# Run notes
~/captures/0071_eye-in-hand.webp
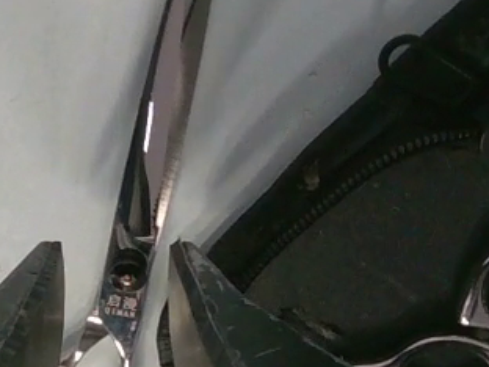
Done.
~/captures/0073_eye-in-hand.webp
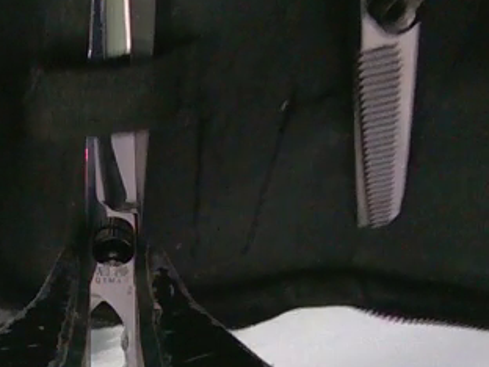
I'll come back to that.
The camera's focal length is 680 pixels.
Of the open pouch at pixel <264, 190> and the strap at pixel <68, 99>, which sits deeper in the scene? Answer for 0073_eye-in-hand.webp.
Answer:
the open pouch
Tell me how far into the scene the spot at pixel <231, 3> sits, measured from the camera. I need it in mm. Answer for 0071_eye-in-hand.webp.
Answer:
roughly 142mm
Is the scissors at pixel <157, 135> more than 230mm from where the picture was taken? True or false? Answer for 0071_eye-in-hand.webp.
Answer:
false
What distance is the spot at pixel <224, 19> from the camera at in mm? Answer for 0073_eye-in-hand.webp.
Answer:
roughly 119mm
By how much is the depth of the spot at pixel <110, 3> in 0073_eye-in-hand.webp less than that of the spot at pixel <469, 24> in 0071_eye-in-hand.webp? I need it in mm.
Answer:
40mm
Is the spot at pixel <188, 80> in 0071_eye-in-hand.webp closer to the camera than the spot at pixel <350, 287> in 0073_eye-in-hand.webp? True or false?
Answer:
true
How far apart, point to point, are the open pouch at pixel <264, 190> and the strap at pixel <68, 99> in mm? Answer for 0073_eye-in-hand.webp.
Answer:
roughly 60mm
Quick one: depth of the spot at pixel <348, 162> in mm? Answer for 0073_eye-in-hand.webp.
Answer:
roughly 160mm
